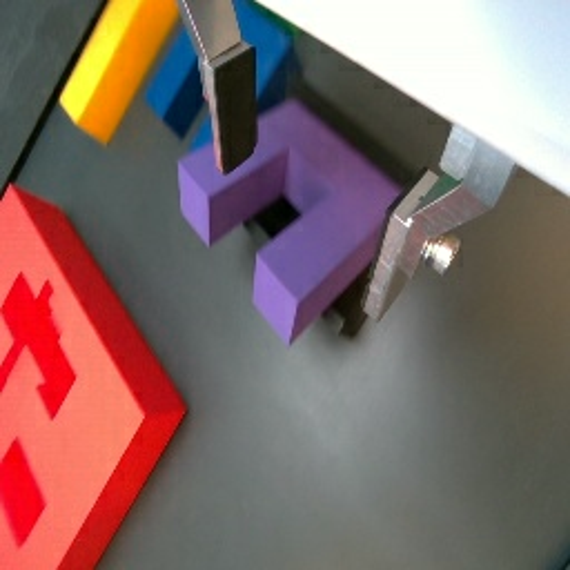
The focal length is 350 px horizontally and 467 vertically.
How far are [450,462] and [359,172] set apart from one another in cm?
14.8

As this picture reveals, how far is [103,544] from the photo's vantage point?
0.940ft

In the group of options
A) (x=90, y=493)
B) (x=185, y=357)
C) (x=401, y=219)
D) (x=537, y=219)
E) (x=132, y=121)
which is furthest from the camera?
(x=132, y=121)

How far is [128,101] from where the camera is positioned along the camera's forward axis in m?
0.35

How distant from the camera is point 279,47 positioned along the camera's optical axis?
264mm

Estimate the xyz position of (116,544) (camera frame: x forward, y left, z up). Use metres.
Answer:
(0.293, 0.137, -0.164)

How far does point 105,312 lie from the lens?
29.1 centimetres

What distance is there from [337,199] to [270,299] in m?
0.06

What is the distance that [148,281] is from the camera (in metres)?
0.32

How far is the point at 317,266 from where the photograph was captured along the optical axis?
0.18 metres

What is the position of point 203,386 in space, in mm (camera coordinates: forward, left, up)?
(284, 61, -60)

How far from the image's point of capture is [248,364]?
27.3 centimetres

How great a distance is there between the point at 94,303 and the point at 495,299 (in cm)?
29.8

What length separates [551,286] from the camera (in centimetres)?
21.0

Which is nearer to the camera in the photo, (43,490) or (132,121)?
(43,490)

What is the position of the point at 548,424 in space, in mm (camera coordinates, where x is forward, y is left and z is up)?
(201, -157, -60)

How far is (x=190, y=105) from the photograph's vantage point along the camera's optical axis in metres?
0.31

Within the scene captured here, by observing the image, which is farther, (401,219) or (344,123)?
(344,123)

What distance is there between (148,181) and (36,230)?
0.10 metres

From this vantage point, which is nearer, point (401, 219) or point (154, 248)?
point (401, 219)

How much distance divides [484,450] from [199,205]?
0.20 metres

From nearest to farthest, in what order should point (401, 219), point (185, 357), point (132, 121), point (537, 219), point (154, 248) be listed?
point (401, 219) → point (537, 219) → point (185, 357) → point (154, 248) → point (132, 121)

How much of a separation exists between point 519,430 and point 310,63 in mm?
249
